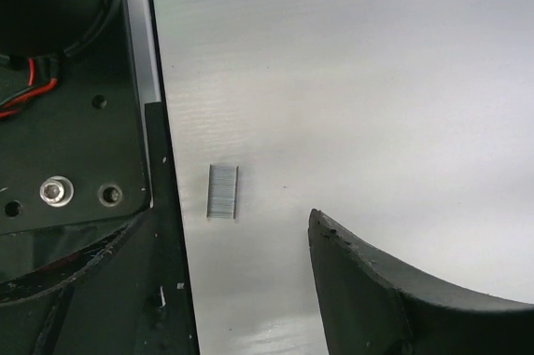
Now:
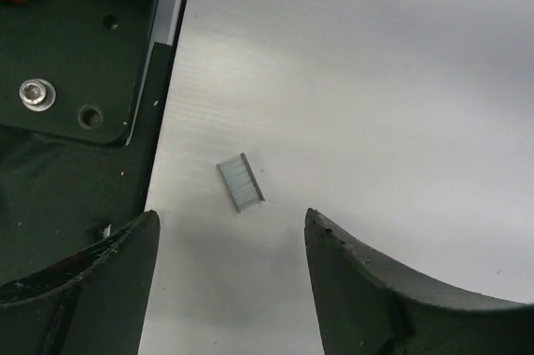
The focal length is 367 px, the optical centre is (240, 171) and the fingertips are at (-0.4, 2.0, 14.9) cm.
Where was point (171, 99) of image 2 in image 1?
[177, 150]
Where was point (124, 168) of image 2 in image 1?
[156, 229]
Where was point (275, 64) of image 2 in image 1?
[261, 84]
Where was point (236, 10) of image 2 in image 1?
[209, 47]
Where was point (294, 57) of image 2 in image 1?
[277, 71]
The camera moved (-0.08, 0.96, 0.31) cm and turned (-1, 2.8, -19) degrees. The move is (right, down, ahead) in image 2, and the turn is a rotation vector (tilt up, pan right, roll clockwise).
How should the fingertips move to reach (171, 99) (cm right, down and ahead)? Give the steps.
Match in image 1: (177, 150)
Lens distortion: small
With the camera's turn undone = (177, 150) rotated by (1, -2.8, 19) degrees = (170, 121)
Shift in y = 121 - 99 = 22 px
Pixels from centre = 121 - 171 = -50 px
Depth = (focal length · move down - pixels from centre · move ahead) / shift = (367 · 0.96 - (-50) · 0.31) / 22 = (352.32 - (-15.5)) / 22 = 367.82 / 22 = 16.7 cm
Right of the camera = (x - centre x) · depth / focal length = (171 - 240) · 16.7 / 367 = -3.1 cm
Down from the camera = (y - centre y) · depth / focal length = (99 - 171) · 16.7 / 367 = -3.3 cm
From the fingertips = (right, down, depth) - fingertips = (-3.1, -3.3, 16.7) - (-0.4, 2.0, 14.9) = (-2.7, -5.3, 1.8) cm
Between the fingers? no
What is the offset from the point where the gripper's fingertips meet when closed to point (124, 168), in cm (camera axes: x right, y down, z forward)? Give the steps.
Match in image 1: (156, 229)
Lens distortion: small
With the camera's turn undone = (156, 229) rotated by (1, -2.8, 19) degrees = (124, 190)
Shift in y = 190 - 168 = 22 px
Pixels from centre = 190 - 171 = 19 px
Depth = (focal length · move down - pixels from centre · move ahead) / shift = (367 · 0.96 - 19 · 0.31) / 22 = (352.32 - 5.89) / 22 = 346.43 / 22 = 15.7 cm
Right of the camera = (x - centre x) · depth / focal length = (124 - 240) · 15.7 / 367 = -5.0 cm
Down from the camera = (y - centre y) · depth / focal length = (168 - 171) · 15.7 / 367 = -0.1 cm
From the fingertips = (right, down, depth) - fingertips = (-5.0, -0.1, 15.7) - (-0.4, 2.0, 14.9) = (-4.6, -2.1, 0.8) cm
Between the fingers? no
